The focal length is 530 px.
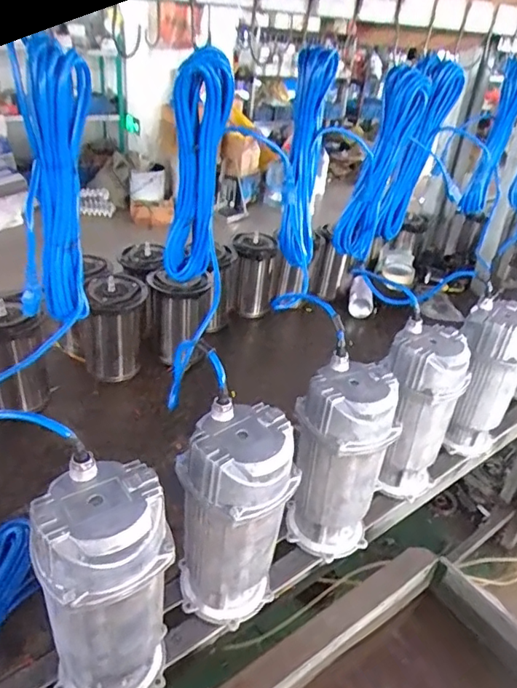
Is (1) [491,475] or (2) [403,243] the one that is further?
(1) [491,475]

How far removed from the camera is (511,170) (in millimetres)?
1571

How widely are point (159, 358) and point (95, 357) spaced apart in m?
0.144

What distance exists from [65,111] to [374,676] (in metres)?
0.906

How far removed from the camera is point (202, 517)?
0.631 meters

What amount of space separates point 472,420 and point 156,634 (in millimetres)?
699

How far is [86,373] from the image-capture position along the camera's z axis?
1.221m

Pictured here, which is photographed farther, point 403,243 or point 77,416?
point 403,243

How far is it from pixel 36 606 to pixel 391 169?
98.1cm

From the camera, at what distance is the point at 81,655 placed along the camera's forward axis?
55.4 centimetres

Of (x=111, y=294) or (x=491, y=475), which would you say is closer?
(x=111, y=294)

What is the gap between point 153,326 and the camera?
1.198 meters

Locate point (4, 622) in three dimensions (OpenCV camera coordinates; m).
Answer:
(-0.337, 0.369, 0.707)

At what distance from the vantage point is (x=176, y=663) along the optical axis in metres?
0.703

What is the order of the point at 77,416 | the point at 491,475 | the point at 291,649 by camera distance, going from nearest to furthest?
1. the point at 291,649
2. the point at 77,416
3. the point at 491,475

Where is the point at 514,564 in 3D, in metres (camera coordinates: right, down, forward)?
(0.867, 0.747, 1.808)

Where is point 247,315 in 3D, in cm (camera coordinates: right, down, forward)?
(-3.1, -8.0, 147.9)

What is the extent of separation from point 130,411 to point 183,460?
0.534m

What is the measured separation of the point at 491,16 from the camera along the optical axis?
3.851 feet

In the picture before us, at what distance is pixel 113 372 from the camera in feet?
3.915

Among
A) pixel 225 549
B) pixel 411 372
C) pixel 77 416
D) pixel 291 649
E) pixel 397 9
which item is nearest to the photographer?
pixel 225 549

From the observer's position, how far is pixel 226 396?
2.072ft

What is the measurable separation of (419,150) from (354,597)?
874 millimetres
